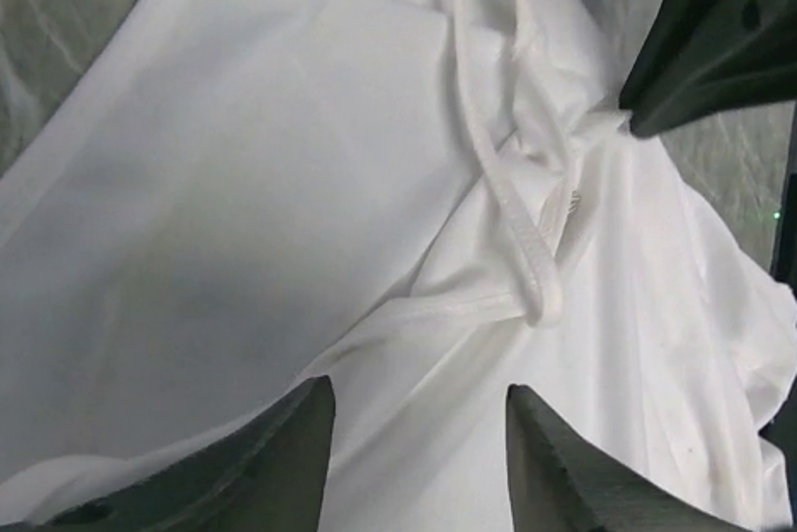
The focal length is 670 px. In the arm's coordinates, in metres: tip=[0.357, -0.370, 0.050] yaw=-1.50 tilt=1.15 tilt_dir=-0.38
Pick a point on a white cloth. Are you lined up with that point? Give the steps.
White cloth: pixel (341, 159)
Where the gripper would land if lowered vertically: (333, 393)
Error right in the image: about -0.001 m
Error up in the image: about 0.061 m
Image right, in the arm's axes = (cos(yaw), sin(yaw)) = (cos(-1.50), sin(-1.50)) = (0.071, -0.997)
Image up, in the arm's axes = (-sin(yaw), cos(yaw)) = (0.997, 0.071)
Move = error right * image right + error up * image up = -0.001 * (0.071, -0.997) + 0.061 * (0.997, 0.071) = (0.061, 0.005) m
Goal = tip + move = (0.357, -0.370) + (0.061, 0.005) = (0.418, -0.365) m
Length of the move = sqrt(0.061^2 + 0.005^2) = 0.061 m
Lined up (within 0.02 m)? 0.061 >= 0.02, so no
